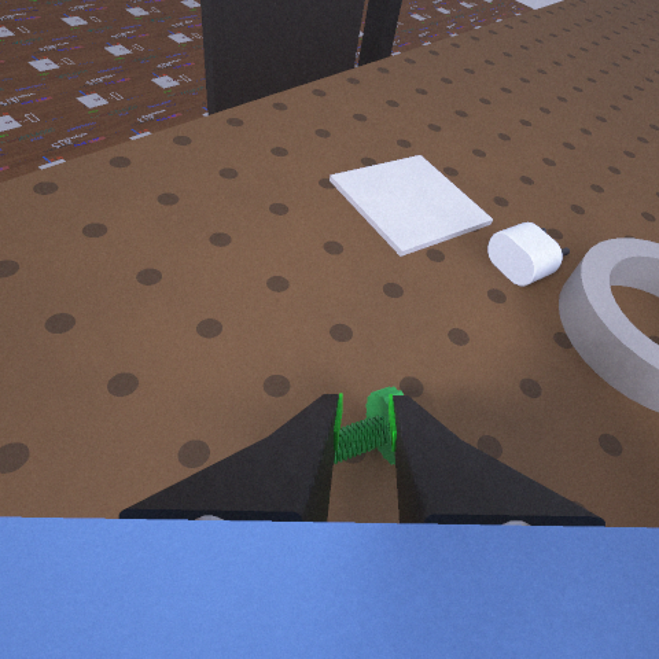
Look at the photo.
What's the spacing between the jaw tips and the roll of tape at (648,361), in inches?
6.0 inches

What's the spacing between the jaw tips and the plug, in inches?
6.3 inches

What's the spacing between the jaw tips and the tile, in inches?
7.4 inches

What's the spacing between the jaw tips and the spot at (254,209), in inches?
6.8 inches

